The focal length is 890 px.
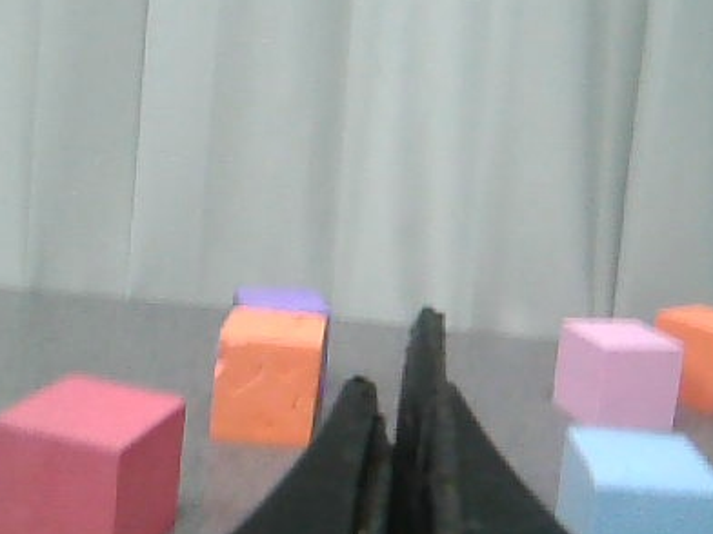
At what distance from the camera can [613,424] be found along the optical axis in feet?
1.97

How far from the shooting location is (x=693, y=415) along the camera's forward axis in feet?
2.14

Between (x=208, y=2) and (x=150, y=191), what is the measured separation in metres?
0.17

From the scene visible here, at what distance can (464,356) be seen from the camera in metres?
0.74

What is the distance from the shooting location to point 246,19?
2.548 ft

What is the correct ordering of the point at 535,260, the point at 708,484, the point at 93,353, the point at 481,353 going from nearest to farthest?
the point at 708,484 < the point at 93,353 < the point at 481,353 < the point at 535,260

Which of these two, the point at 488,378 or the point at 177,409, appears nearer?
the point at 177,409

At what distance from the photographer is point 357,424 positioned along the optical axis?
11.0 centimetres

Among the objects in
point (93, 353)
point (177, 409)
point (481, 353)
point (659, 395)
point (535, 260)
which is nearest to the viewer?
point (177, 409)

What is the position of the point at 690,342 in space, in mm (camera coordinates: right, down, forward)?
(251, 57, 662)

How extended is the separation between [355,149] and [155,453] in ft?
1.47

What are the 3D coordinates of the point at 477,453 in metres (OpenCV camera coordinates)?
(0.013, 0.021, 0.099)

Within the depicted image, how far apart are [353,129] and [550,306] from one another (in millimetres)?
242

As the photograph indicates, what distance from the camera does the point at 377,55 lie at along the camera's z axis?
0.78 m

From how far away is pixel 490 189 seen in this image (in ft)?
2.61

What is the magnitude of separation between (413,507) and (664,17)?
72.2 centimetres

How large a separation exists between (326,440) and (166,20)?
72.4 centimetres

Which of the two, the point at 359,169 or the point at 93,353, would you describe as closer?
the point at 93,353

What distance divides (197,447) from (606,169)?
46.2cm

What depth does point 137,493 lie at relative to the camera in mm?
393

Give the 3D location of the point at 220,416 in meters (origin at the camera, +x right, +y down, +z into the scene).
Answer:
(-0.079, 0.088, 0.532)

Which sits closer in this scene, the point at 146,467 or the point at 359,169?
the point at 146,467

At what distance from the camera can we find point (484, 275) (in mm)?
814
